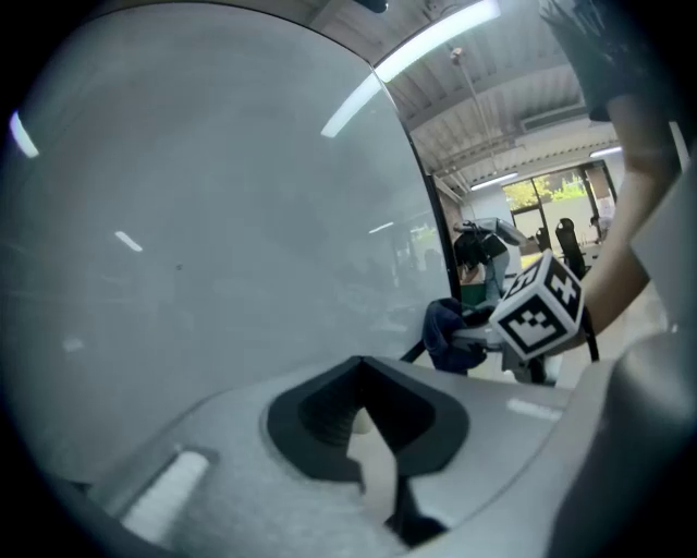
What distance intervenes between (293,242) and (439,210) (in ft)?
1.098

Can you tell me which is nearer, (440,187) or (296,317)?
(296,317)

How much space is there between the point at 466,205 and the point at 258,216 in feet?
16.737

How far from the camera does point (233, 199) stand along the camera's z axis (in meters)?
0.126

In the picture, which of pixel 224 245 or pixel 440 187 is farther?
pixel 440 187

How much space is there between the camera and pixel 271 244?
0.145 meters

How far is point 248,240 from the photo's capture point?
13.4 centimetres

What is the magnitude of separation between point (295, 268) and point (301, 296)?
0.029 m

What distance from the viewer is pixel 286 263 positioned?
152mm

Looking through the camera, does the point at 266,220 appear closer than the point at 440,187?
Yes

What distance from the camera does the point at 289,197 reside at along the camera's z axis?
6.17 inches

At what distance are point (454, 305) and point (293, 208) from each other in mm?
280

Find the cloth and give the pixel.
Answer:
(443, 334)

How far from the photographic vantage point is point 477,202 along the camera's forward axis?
3.609 m

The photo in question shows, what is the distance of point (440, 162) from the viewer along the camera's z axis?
261.0 centimetres

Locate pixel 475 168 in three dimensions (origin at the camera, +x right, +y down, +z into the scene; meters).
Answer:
(2.642, -2.429, 2.751)

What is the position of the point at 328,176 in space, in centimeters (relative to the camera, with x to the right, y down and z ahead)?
(-3.4, -12.9, 18.6)

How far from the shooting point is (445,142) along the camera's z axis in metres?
2.051
